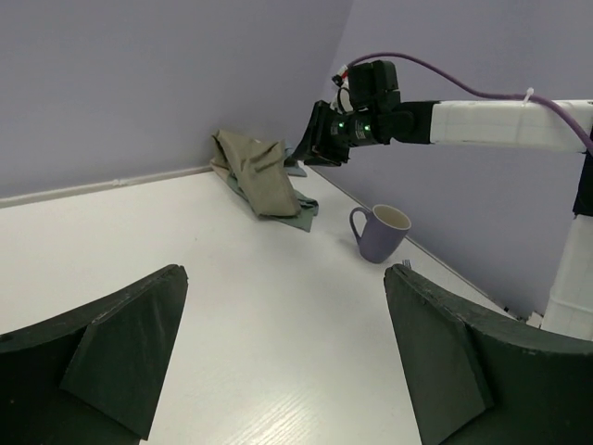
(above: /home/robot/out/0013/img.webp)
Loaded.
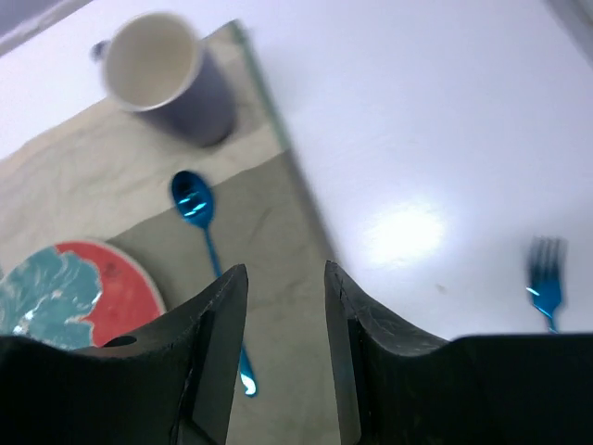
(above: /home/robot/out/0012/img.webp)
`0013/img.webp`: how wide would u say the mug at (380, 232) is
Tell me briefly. I'd estimate 4.5 inches.
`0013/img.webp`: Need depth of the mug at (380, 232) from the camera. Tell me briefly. 27.8 inches from the camera.
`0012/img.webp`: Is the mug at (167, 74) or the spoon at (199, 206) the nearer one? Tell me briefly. The mug sits closer.
